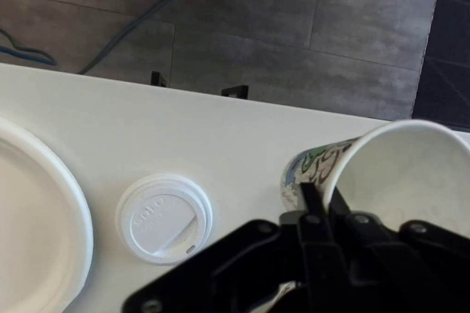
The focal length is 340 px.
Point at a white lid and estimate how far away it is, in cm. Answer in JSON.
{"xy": [164, 219], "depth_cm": 32.1}
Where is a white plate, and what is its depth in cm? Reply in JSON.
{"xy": [9, 224], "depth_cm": 30.7}
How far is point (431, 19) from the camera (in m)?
1.239
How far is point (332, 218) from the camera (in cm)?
14.2
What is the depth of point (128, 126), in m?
0.313
